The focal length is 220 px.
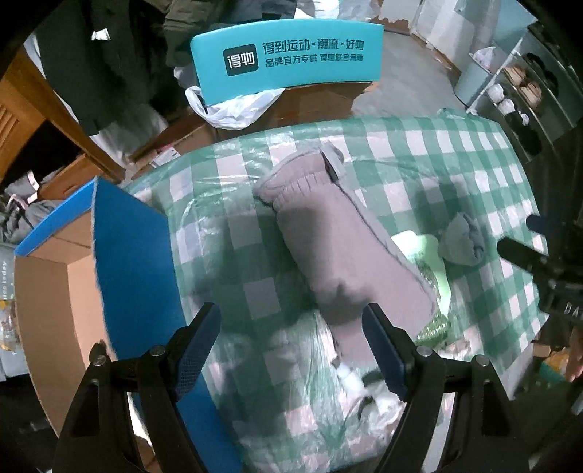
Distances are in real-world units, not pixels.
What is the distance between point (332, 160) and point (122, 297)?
0.186 metres

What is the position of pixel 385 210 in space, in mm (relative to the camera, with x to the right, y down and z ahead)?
(108, -39, 236)

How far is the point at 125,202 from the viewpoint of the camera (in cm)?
14.1

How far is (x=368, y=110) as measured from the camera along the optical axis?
0.701 meters

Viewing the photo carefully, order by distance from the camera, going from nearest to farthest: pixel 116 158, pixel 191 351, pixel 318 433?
1. pixel 191 351
2. pixel 318 433
3. pixel 116 158

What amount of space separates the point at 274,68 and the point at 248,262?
1.047 feet

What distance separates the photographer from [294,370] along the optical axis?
192 mm

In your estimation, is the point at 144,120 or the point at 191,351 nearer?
the point at 191,351

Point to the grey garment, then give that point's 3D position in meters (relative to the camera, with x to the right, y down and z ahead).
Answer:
(343,251), at (0.043, 0.005, 0.177)

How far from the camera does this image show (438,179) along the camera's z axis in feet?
0.795

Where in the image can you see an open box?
(73, 277)

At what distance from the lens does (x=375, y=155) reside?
0.786 ft

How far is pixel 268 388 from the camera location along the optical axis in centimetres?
18.4

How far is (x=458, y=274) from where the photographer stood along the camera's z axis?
0.225 m

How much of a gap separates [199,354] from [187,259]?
0.467 feet

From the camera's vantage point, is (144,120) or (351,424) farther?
(144,120)

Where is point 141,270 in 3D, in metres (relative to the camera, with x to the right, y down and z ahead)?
(-0.117, 0.020, 0.147)

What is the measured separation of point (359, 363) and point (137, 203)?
24.7cm

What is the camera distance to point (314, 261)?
0.564 feet
